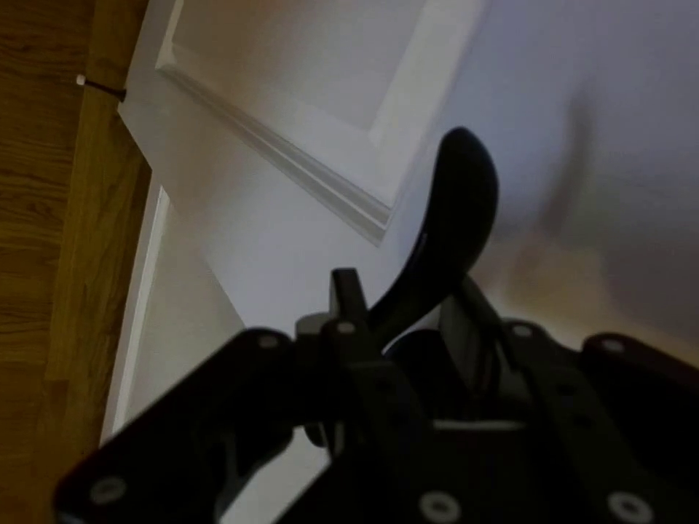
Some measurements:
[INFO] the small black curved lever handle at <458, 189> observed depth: 16 centimeters
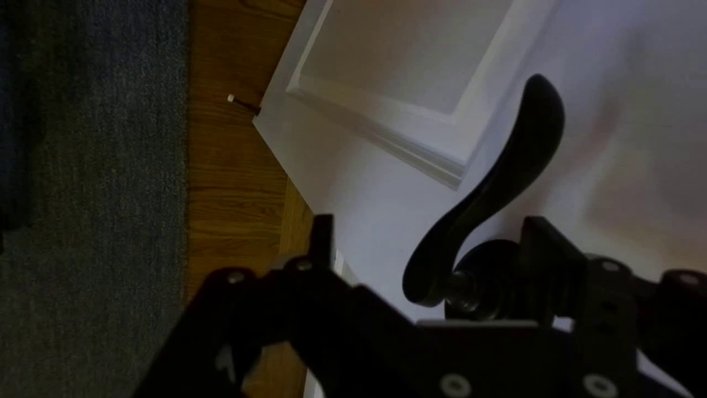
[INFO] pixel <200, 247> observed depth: 122 centimeters
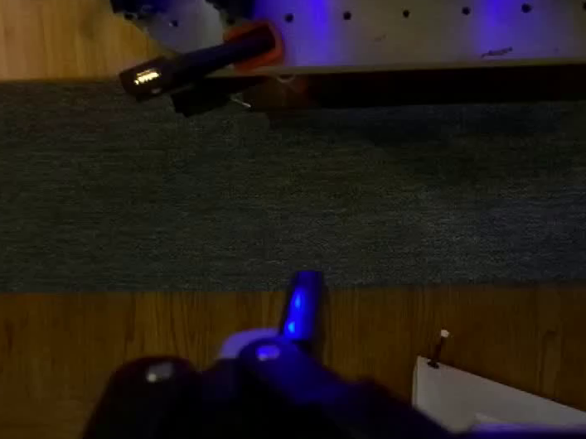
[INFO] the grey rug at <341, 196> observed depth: 137 centimeters
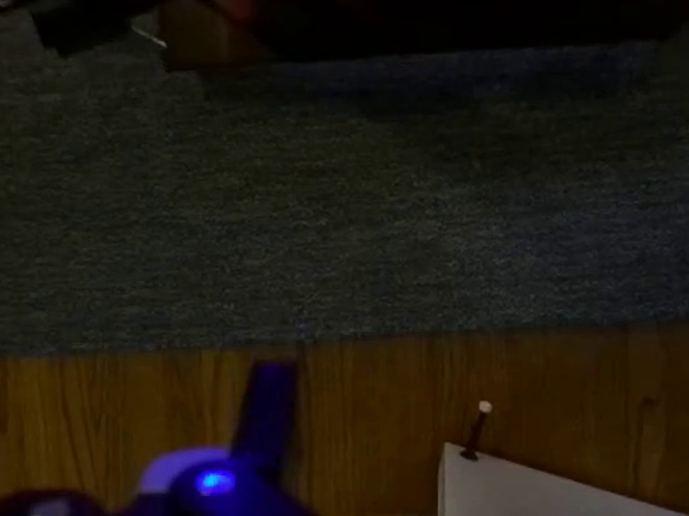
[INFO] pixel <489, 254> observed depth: 135 centimeters
